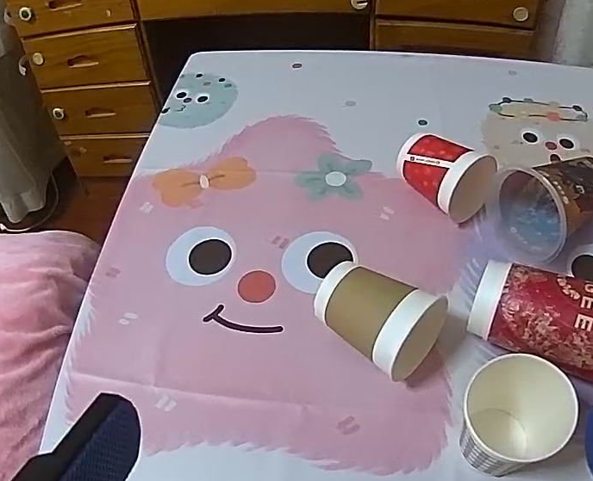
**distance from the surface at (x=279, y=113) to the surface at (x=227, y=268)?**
Estimated: 25.3 cm.

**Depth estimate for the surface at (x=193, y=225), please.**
56.5 cm.

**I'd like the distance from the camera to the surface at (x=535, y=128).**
Maybe 62.9 cm.

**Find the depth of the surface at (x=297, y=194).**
About 57.9 cm.

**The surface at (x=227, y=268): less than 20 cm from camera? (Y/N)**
N

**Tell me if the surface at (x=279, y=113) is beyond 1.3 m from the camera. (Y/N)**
N

